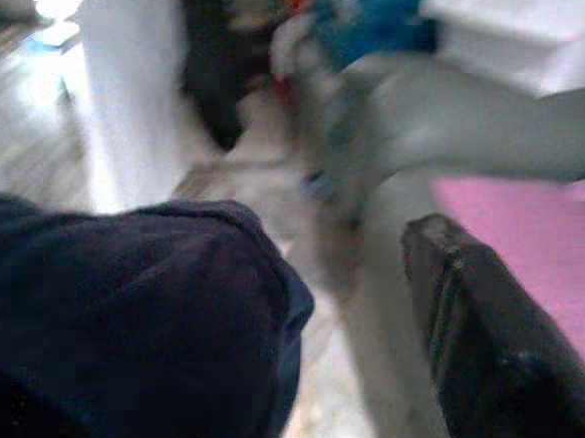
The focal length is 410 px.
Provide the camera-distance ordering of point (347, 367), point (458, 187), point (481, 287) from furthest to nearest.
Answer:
1. point (347, 367)
2. point (458, 187)
3. point (481, 287)

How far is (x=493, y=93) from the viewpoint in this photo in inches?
33.55

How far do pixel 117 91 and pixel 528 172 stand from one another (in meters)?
0.905

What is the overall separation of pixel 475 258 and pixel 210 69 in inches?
36.03

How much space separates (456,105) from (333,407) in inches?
27.01

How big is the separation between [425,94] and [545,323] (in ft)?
2.773

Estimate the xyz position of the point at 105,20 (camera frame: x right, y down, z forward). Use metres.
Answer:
(-0.377, -0.403, 0.821)

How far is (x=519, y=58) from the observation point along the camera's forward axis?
856 millimetres

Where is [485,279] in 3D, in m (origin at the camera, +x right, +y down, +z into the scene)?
(0.033, 0.010, 0.068)

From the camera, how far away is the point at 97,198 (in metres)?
0.933

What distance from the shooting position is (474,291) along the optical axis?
0.066m

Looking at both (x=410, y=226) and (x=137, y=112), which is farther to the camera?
(x=137, y=112)

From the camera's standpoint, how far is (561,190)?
0.842 m

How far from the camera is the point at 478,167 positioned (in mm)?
844

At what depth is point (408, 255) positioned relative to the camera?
0.095 m

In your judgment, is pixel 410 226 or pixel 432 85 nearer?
pixel 410 226

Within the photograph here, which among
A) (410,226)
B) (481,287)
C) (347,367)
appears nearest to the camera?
(481,287)

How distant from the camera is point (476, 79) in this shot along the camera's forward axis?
885mm

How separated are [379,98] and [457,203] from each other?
28.8 centimetres

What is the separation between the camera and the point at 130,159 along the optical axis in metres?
0.935

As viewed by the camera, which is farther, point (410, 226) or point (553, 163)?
point (553, 163)

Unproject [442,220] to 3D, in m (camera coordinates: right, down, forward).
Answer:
(0.035, 0.000, 0.095)

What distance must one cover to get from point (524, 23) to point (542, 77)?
121 mm
